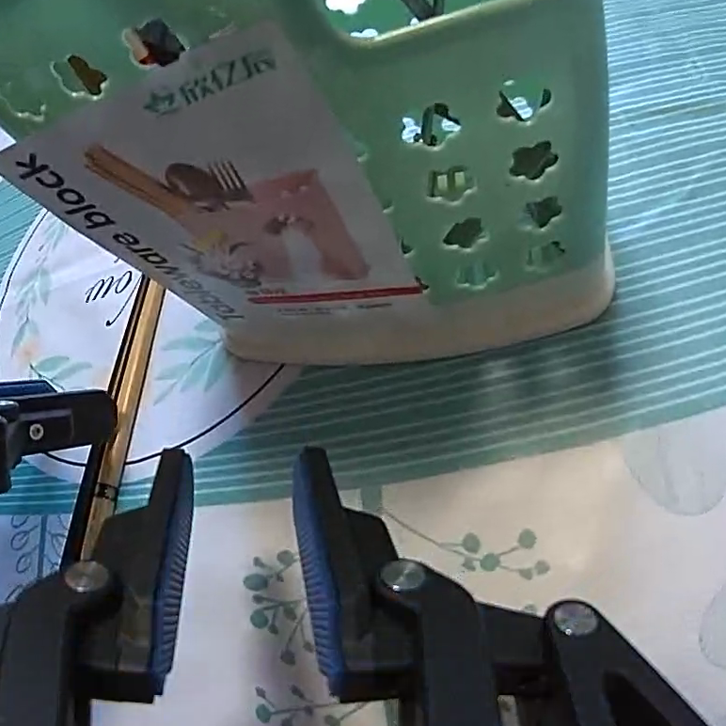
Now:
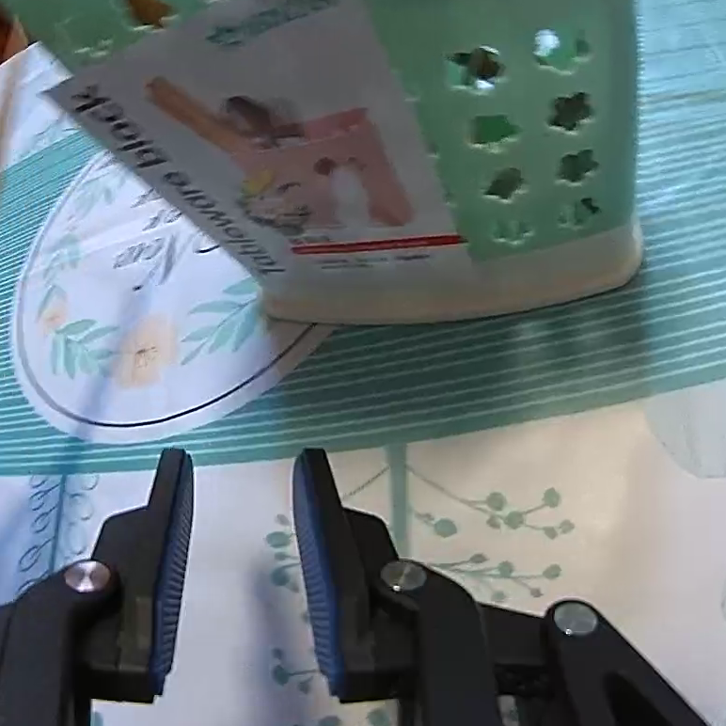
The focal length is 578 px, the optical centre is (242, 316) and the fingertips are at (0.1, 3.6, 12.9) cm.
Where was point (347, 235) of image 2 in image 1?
[303, 287]
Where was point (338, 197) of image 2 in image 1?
[290, 253]
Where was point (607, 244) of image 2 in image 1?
[576, 282]
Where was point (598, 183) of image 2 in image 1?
[564, 227]
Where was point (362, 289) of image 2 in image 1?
[326, 332]
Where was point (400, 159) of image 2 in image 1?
[353, 216]
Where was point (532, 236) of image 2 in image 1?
[496, 280]
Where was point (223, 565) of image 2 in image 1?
[206, 605]
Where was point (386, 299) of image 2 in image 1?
[351, 341]
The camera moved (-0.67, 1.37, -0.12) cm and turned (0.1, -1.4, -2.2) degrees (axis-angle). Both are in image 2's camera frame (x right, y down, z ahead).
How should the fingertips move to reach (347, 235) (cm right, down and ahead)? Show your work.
Same point in image 1: (303, 287)
Lens distortion: small
Corrected for the turn = (303, 287) rotated by (-0.1, 1.4, 2.2) degrees = (318, 291)
Disparity in y = 291 - 235 = 56 px
Pixels from centre = 291 - 316 = -25 px
Depth = (focal length * move down - pixels from centre * move ahead) / disparity = (578 * 1.37 - (-25) * (-0.12)) / 56 = (791.86 - 3) / 56 = 788.86 / 56 = 14.1 cm
Right of the camera = (x - centre x) * depth / focal length = (347 - 242) * 14.1 / 578 = 2.6 cm
Down from the camera = (y - centre y) * depth / focal length = (235 - 316) * 14.1 / 578 = -2.0 cm
Offset = (right, down, depth) - fingertips = (2.6, -2.0, 14.1) - (0.1, 3.6, 12.9) = (2.5, -5.6, 1.2) cm
Between the fingers? no
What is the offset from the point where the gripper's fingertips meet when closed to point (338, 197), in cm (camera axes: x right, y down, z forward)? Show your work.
Same point in image 1: (290, 253)
Lens distortion: small
Corrected for the turn = (290, 253) rotated by (-0.1, 1.4, 2.2) degrees = (307, 256)
Disparity in y = 256 - 197 = 59 px
Pixels from centre = 256 - 316 = -60 px
Depth = (focal length * move down - pixels from centre * move ahead) / disparity = (578 * 1.37 - (-60) * (-0.12)) / 59 = (791.86 - 7.2) / 59 = 784.66 / 59 = 13.3 cm
Right of the camera = (x - centre x) * depth / focal length = (338 - 242) * 13.3 / 578 = 2.2 cm
Down from the camera = (y - centre y) * depth / focal length = (197 - 316) * 13.3 / 578 = -2.7 cm
Offset = (right, down, depth) - fingertips = (2.2, -2.7, 13.3) - (0.1, 3.6, 12.9) = (2.1, -6.3, 0.4) cm
Between the fingers? no
